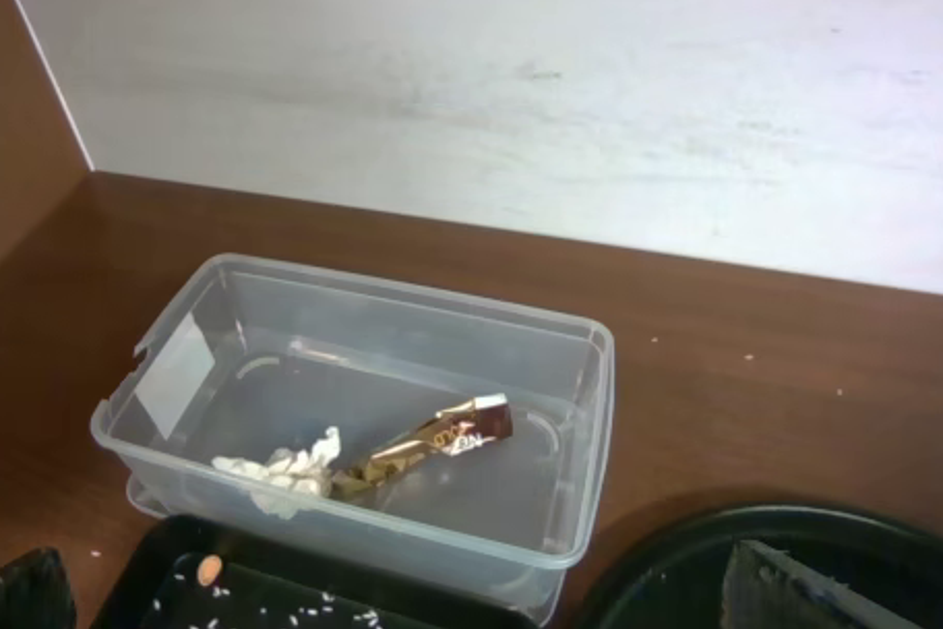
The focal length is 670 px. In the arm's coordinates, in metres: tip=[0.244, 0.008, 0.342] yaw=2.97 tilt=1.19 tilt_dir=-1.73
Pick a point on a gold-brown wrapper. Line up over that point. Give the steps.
Gold-brown wrapper: pixel (468, 425)
Going straight down, the gripper lands: below the image
Error right in the image ≈ 0.039 m
Error up in the image ≈ 0.253 m
Image right, in the arm's axes = (cos(yaw), sin(yaw)) = (cos(2.97), sin(2.97)) = (-0.985, 0.171)
Image up, in the arm's axes = (-sin(yaw), cos(yaw)) = (-0.171, -0.985)
Move = error right × image right + error up × image up = 0.039 × (-0.985, 0.171) + 0.253 × (-0.171, -0.985) = (-0.082, -0.243) m
Goal = tip + move = (0.244, 0.008) + (-0.082, -0.243) = (0.162, -0.235) m
Distance to move = √((-0.082)² + (-0.243)²) = 0.256 m
Lined up to begin with (within 0.02 m)? 0.256 ≥ 0.02, so no
